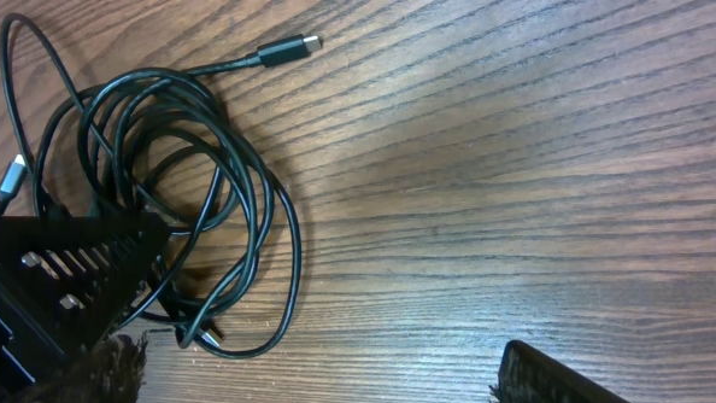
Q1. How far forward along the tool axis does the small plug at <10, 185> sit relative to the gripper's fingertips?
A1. I'd say 6.7 in.

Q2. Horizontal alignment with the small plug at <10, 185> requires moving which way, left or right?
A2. I'm going with left.

